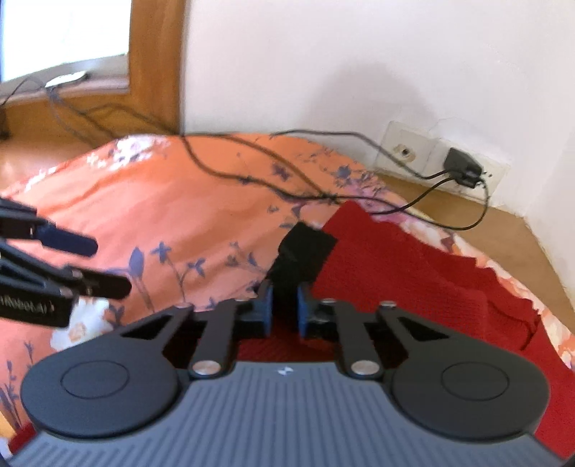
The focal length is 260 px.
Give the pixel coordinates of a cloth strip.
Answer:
(301, 255)

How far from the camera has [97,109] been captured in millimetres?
366

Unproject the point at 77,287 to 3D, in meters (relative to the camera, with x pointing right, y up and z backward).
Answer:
(-0.117, -0.034, -0.114)

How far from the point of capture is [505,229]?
1.340ft

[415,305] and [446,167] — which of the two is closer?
[415,305]

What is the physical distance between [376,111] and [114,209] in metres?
0.391

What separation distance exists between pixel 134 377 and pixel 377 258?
8.81 inches

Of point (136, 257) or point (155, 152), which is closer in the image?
point (136, 257)

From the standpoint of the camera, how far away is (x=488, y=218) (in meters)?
0.421

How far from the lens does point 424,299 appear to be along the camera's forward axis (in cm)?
20.7

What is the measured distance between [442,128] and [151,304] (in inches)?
18.65

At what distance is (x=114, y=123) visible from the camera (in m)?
0.385

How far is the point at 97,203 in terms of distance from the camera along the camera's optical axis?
26.3 centimetres

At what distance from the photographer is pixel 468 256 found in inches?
11.38

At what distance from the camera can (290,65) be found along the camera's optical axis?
0.345 metres

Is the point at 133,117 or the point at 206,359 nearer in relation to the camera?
the point at 206,359

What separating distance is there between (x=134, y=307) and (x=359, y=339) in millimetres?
182

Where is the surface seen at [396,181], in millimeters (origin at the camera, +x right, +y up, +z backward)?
(186, 75, -432)
